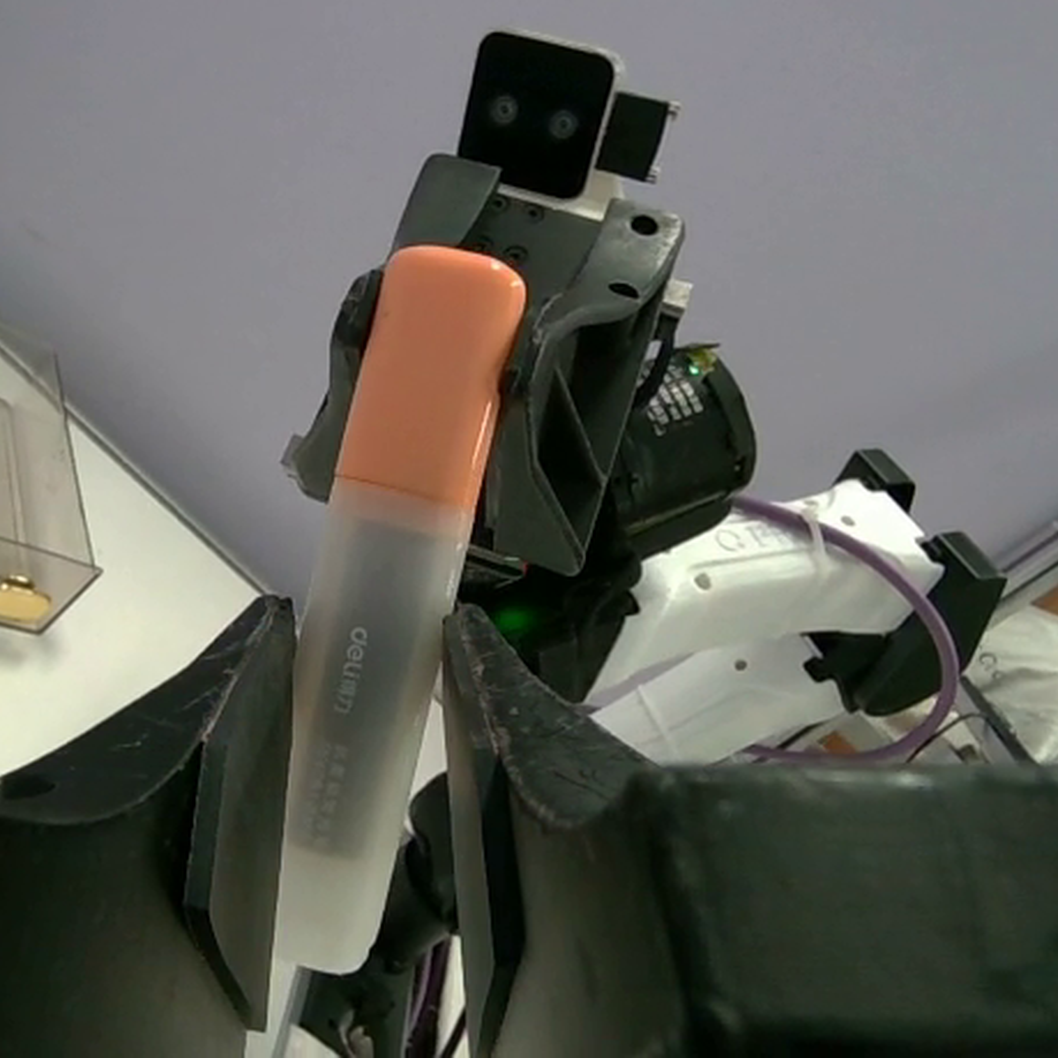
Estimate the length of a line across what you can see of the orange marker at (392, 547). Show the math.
Real size ~ 12.2 cm
Opposite edges: (296, 962), (461, 253)
Size in the image = sqrt((461 - 296)**2 + (962 - 253)**2) = 728 px
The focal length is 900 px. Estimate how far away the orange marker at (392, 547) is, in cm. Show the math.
Distance = focal length * real size / size in the image = 900 * 12.2 / 728 = 15.1 cm
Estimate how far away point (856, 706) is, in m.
0.448
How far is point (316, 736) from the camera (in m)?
0.147
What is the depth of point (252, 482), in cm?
80.2
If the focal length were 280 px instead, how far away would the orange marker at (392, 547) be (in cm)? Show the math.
Distance = focal length * real size / size in the image = 280 * 12.2 / 728 = 4.7 cm
